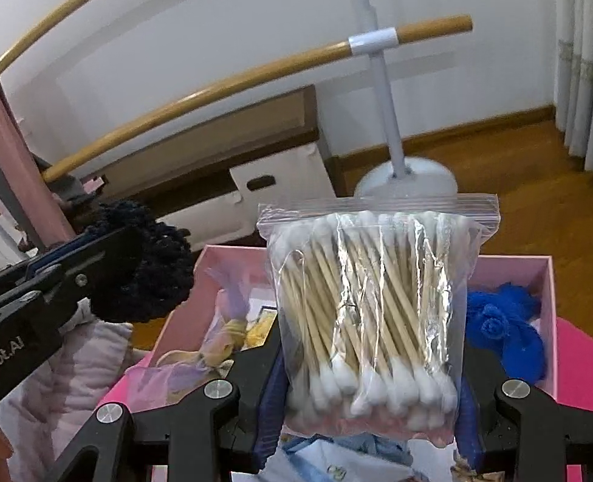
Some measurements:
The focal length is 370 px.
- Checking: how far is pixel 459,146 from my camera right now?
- 164.2 cm
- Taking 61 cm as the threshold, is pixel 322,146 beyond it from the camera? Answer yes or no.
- Yes
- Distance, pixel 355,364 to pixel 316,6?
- 147.3 cm
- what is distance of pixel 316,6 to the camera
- 123.3 cm
